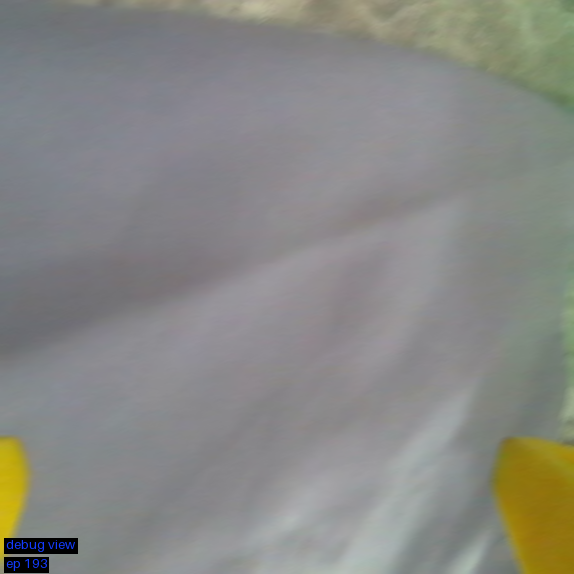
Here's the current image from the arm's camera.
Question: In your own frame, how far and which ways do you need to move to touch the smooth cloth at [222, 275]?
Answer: 13 millimeters to the left, 2 millimeters up and 87 millimeters forward in the gripper frame.

